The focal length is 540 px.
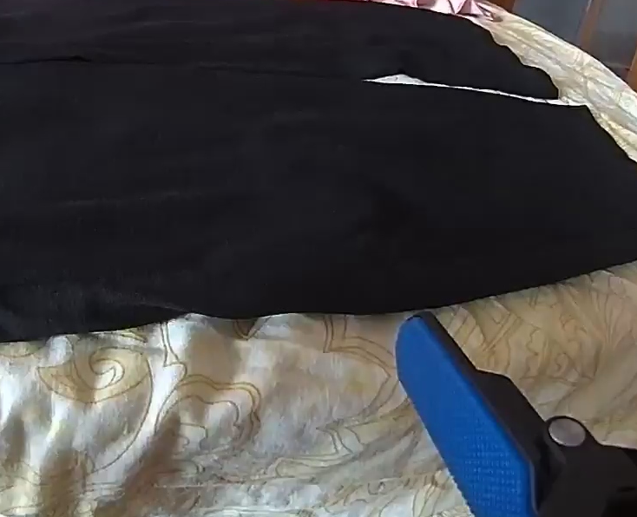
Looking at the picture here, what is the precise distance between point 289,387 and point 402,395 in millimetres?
39

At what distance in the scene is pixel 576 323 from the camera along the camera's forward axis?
0.697 ft

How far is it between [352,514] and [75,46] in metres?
0.283

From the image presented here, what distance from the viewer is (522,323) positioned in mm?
203

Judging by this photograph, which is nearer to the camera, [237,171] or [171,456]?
[171,456]

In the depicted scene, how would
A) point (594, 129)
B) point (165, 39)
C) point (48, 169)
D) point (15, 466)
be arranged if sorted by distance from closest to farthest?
point (15, 466) < point (48, 169) < point (165, 39) < point (594, 129)

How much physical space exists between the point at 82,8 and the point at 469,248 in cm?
30.6

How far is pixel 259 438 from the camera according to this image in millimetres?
156

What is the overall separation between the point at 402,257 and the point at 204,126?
0.367 feet

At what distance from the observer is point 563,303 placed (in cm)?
21.7

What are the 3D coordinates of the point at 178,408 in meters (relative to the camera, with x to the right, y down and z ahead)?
(-0.037, 0.043, 0.143)

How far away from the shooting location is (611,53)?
1452 mm

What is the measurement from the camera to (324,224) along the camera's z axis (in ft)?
0.671

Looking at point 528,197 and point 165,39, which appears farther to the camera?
point 165,39

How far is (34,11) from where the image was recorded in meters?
0.306

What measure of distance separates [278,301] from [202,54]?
0.201 metres

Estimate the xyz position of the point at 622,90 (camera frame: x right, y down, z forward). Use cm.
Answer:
(33.2, -15.2, 48.0)

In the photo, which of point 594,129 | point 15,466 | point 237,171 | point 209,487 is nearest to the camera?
point 15,466

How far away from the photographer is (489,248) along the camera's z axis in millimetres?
220

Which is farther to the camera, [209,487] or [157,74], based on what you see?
[157,74]

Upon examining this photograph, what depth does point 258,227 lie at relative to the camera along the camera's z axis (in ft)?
0.636

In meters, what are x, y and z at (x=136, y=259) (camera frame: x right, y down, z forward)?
(-0.059, 0.001, 0.167)

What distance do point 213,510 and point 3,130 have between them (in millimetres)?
182
